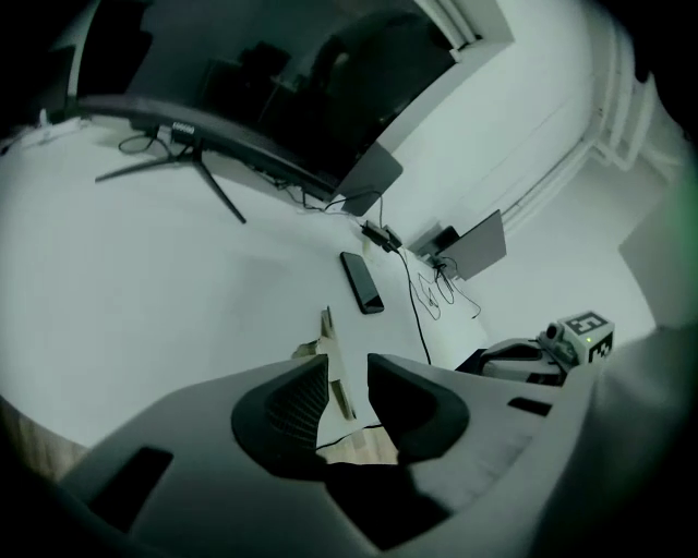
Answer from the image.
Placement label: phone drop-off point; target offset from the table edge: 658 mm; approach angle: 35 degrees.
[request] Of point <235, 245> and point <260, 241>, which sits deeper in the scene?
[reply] Point <260, 241>
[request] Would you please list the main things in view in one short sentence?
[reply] In view are a monitor on a stand, a smartphone, several cables, a gripper with dark fingers, and a device with black-and-white markers.
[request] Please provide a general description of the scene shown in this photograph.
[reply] The photograph is a wide-angle view, taken from just behind a gripper, of a white surface in a pale room. A large dark monitor on a stand occupies the upper part of the view, and several cables and small items lie on the surface. A device bearing black-and-white square markers is visible on the right.
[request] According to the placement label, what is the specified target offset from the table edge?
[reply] 658 mm
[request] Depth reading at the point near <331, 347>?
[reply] 23.0 cm
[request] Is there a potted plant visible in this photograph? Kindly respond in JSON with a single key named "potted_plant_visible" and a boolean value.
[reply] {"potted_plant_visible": false}
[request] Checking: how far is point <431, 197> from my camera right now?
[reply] 69.9 cm
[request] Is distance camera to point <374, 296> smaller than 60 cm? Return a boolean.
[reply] True
